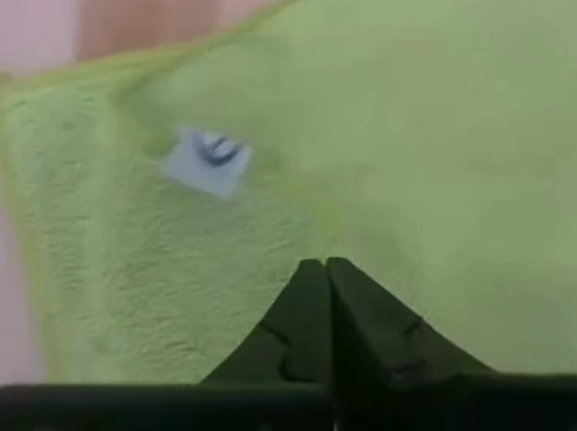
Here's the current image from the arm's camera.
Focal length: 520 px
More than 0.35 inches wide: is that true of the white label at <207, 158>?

Yes

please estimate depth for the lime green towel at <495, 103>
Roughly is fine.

Depth: 14 centimeters.

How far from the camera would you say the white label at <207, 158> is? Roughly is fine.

Looks like 14 centimeters.

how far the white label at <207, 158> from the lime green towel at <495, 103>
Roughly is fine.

I'd say 8 centimeters.

